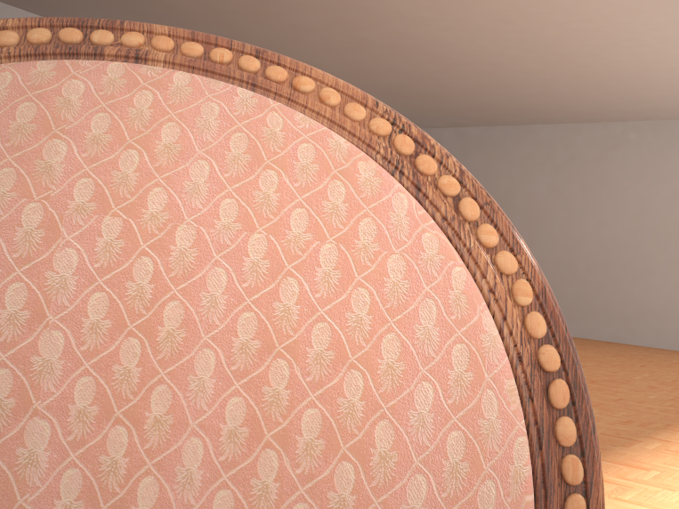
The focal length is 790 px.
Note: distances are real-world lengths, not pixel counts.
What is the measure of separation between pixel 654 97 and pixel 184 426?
43.8 feet

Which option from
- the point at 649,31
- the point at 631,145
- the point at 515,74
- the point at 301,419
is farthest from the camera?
the point at 631,145

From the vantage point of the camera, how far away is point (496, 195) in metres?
15.8

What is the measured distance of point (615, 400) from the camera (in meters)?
6.28

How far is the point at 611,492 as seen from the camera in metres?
3.35

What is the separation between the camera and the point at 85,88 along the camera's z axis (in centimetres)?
30

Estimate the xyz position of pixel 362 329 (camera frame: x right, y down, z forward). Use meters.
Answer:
(0.01, 0.03, 0.28)

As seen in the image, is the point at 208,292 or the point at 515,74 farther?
the point at 515,74

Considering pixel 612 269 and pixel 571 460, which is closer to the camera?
pixel 571 460

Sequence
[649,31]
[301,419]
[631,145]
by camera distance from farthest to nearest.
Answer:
[631,145] → [649,31] → [301,419]

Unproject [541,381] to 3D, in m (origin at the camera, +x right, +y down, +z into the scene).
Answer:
(0.08, 0.05, 0.30)

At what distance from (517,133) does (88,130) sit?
625 inches

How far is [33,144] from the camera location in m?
0.29

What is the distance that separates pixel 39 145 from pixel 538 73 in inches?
476

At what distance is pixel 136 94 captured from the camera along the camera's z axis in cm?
31

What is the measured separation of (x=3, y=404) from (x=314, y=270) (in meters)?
0.12

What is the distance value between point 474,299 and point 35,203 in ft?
0.53

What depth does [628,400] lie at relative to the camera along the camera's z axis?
636cm

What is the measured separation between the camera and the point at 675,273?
13597 millimetres

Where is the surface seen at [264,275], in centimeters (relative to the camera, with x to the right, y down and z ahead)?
(-3, 1, 28)

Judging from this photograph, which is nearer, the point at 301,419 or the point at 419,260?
the point at 301,419

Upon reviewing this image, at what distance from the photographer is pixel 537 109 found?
45.9ft

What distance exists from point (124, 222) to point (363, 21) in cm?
1023
